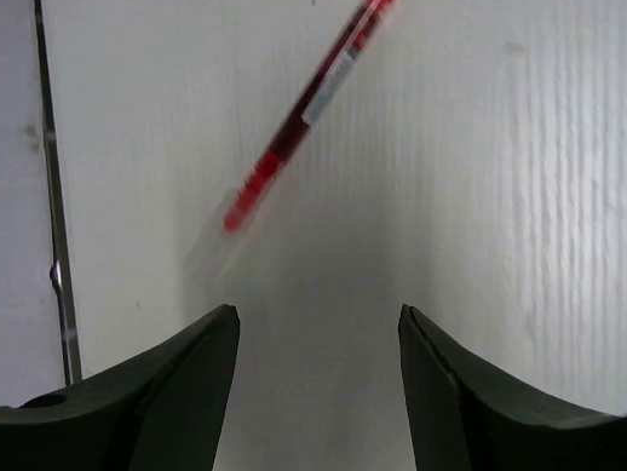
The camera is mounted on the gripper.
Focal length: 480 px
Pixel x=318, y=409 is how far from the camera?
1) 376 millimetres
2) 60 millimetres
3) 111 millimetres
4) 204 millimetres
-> 4
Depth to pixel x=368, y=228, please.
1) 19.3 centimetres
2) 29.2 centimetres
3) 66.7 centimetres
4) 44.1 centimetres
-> 1
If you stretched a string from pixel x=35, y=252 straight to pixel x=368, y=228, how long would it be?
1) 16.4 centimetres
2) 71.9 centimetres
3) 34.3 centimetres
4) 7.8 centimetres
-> 1
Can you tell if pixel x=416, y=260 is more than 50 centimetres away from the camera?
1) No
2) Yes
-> 1
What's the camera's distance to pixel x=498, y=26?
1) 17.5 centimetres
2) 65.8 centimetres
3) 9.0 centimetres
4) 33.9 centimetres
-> 1
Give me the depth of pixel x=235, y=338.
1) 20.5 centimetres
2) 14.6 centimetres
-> 2
